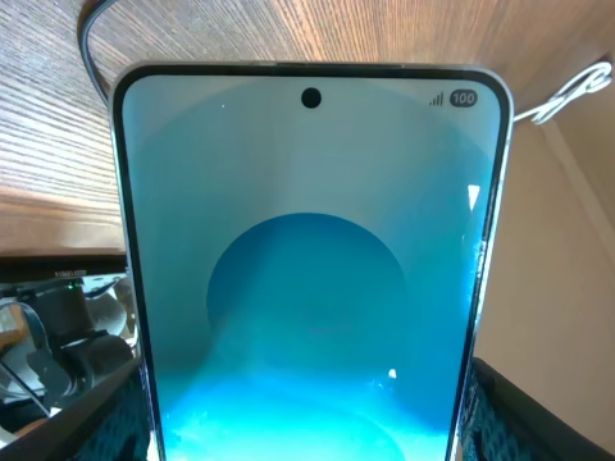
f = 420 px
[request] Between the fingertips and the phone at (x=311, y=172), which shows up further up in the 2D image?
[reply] the phone at (x=311, y=172)
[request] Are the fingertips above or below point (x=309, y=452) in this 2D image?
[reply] above
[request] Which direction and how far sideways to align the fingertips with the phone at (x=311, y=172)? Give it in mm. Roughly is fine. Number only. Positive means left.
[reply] -1
